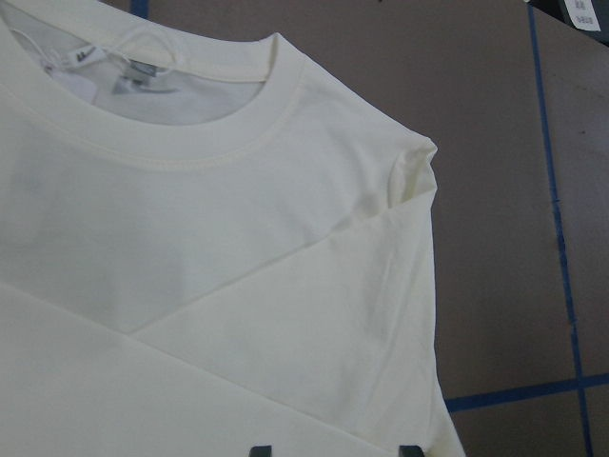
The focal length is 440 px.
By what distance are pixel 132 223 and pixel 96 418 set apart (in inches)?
3.85

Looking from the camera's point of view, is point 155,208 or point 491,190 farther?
point 491,190

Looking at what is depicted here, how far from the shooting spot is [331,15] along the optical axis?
1.109 ft

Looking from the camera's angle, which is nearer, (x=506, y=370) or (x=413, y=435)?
(x=413, y=435)

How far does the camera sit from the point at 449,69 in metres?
0.40

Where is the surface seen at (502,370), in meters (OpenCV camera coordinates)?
(0.162, 0.115, 0.362)

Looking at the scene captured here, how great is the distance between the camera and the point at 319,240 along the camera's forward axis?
0.29 metres

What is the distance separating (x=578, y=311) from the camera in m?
0.43

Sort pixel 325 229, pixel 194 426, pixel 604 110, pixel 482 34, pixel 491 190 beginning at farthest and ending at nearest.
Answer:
pixel 604 110 > pixel 482 34 > pixel 491 190 > pixel 325 229 > pixel 194 426

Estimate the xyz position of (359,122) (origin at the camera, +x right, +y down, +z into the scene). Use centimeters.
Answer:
(4.1, -8.1, 33.1)

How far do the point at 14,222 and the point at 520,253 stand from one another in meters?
0.39

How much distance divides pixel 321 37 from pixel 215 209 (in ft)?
0.53

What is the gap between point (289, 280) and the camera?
27.7cm

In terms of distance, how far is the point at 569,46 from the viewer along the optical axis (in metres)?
0.52

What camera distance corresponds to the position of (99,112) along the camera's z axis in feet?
0.78

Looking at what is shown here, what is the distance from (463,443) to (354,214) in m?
0.19

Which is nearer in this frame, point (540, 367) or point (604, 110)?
point (540, 367)

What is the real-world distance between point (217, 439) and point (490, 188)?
30.6cm

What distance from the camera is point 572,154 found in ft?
1.57

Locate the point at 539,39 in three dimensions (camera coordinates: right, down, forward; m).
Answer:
(0.259, -0.212, 0.488)

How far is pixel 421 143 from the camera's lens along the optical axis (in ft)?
1.16

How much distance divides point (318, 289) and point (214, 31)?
17.9cm

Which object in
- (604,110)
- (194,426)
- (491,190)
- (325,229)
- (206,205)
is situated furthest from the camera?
(604,110)
